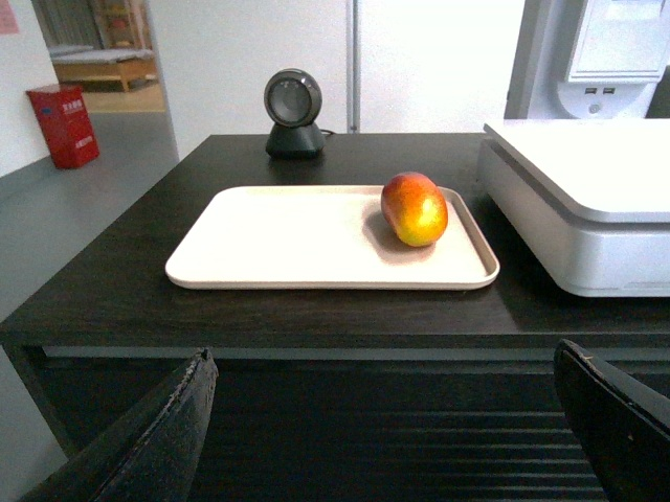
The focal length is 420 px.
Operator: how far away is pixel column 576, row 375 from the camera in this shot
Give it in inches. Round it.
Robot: 4 in
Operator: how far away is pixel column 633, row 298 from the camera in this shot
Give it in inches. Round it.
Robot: 14 in
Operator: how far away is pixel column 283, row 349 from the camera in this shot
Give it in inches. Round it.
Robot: 13 in
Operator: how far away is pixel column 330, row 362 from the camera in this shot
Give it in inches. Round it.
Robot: 13 in
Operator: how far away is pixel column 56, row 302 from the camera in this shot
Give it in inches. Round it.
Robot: 14 in
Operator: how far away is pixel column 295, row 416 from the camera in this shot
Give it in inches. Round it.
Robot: 14 in
